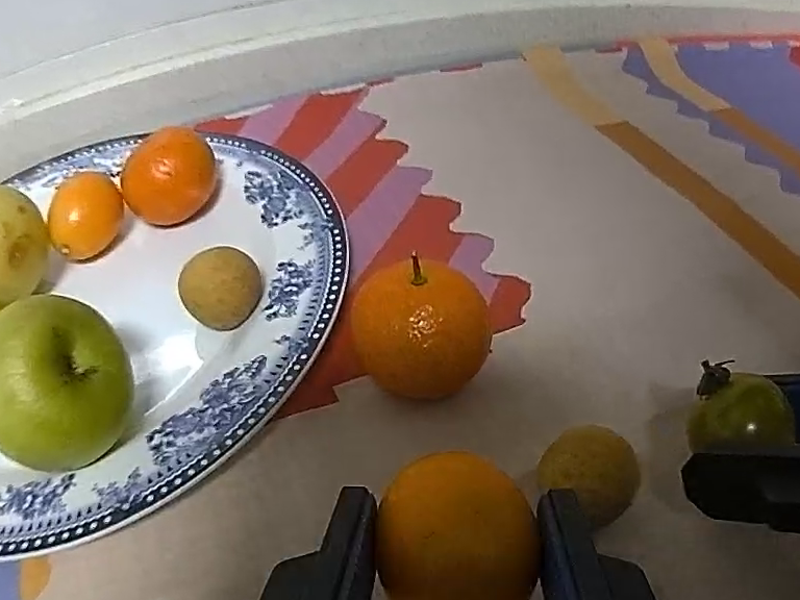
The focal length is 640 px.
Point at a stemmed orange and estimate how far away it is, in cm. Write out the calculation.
Location: (422, 329)
Edge pixels: (392, 263), (452, 396)
Size in pixels = √((452 - 392)² + (396 - 263)²) = 146 px
True size ≈ 4.1 cm
Distance = focal length × true size / size in pixels = 640 × 4.1 / 146 = 18.0 cm
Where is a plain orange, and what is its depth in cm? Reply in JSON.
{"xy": [456, 540], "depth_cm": 10.7}
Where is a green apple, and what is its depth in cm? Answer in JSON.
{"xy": [52, 382], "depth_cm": 13.8}
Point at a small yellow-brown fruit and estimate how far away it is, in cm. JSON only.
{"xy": [589, 474], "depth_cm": 14.7}
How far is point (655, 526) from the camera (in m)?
0.160
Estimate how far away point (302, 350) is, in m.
0.184
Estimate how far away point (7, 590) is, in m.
0.135
